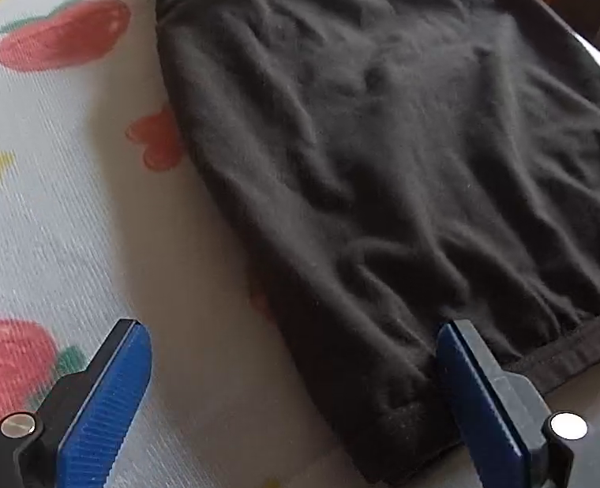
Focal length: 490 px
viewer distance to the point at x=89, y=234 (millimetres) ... 149
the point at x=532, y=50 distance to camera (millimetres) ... 227
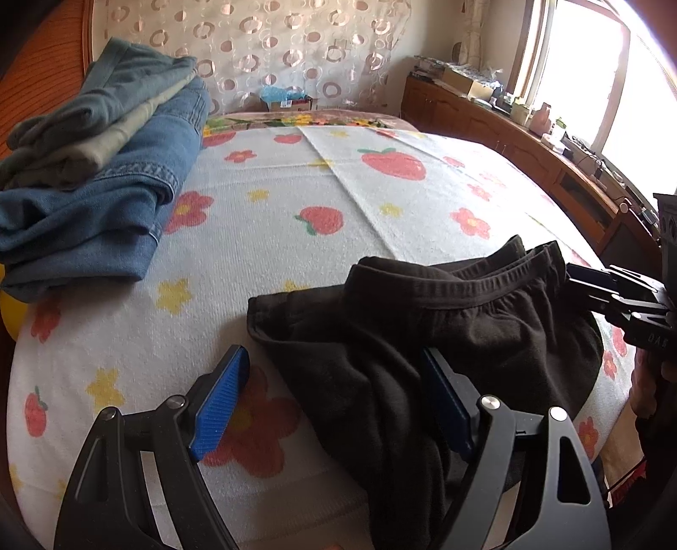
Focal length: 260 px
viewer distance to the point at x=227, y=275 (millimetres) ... 146
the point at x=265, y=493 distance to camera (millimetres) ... 81
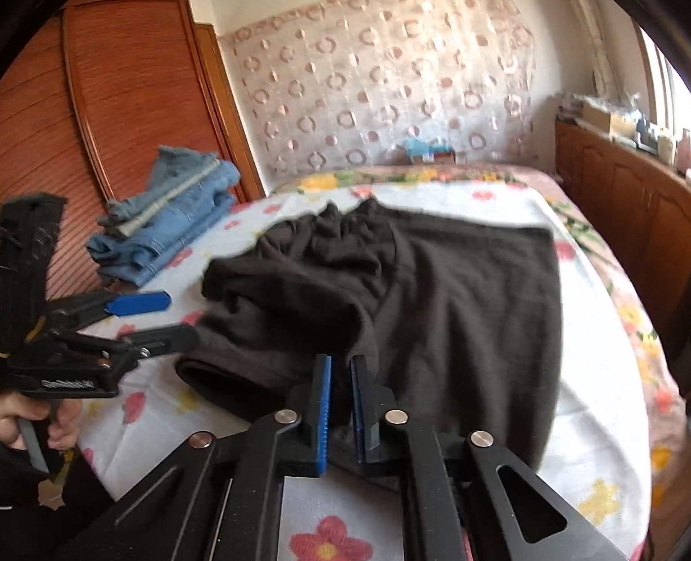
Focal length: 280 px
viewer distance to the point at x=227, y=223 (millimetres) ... 409
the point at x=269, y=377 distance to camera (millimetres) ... 137
